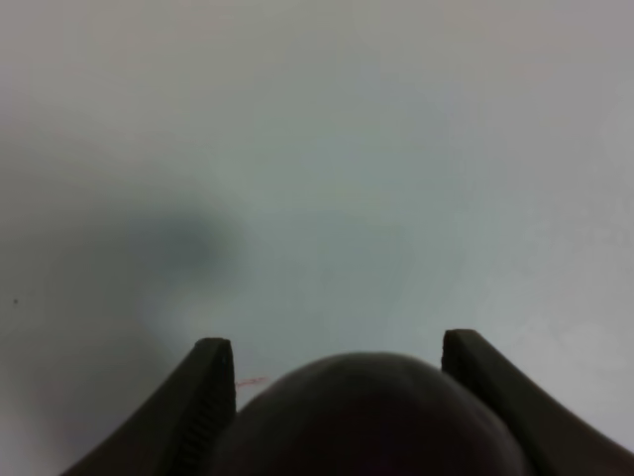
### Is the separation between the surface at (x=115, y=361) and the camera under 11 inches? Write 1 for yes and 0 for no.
1

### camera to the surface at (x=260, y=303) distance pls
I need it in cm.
I'd estimate 16.3 centimetres.

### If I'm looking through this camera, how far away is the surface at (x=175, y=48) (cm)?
It's roughly 15.5 centimetres from the lens.

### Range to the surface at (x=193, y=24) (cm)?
Depth: 15.6 centimetres.

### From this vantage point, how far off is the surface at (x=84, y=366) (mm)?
It's 153 millimetres away.

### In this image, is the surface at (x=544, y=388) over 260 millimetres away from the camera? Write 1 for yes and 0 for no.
0

